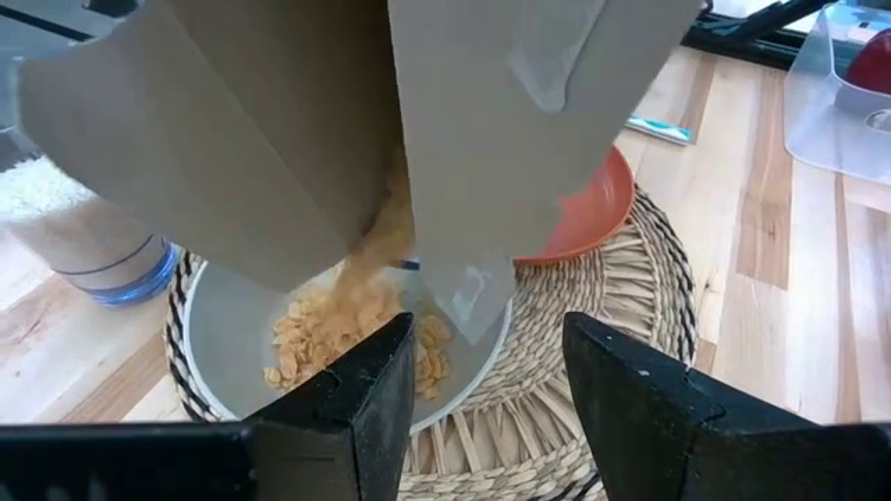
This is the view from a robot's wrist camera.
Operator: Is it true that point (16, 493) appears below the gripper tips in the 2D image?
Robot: yes
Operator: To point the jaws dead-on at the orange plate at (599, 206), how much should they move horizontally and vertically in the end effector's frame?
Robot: 109 mm right; 32 mm down
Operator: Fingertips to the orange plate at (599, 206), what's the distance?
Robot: 281 mm
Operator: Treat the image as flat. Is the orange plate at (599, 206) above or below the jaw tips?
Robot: above
